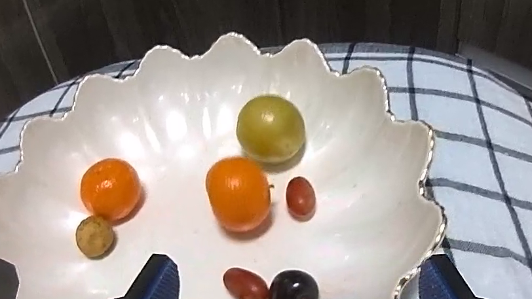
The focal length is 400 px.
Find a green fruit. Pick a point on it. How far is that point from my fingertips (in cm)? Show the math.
Where the fingertips would meet: pixel (302, 259), depth ~ 12.9 cm
Green fruit: pixel (268, 130), depth ~ 26.2 cm
Forward = object depth - fingertip depth = 26.2 - 12.9 = 13.3 cm
Right of the fingertips ~ -2.0 cm
Down from the fingertips ~ -4.8 cm
Straight-line distance = sqrt(forward**2 + right**2 + down**2) = sqrt(13.3**2 + (-2.0)**2 + (-4.8)**2) = 14.3 cm
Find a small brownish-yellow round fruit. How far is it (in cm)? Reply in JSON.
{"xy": [94, 236], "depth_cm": 23.2}
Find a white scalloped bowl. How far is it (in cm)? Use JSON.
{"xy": [167, 118], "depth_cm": 31.2}
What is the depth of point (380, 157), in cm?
24.7
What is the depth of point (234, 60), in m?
0.312
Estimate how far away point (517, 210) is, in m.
0.247
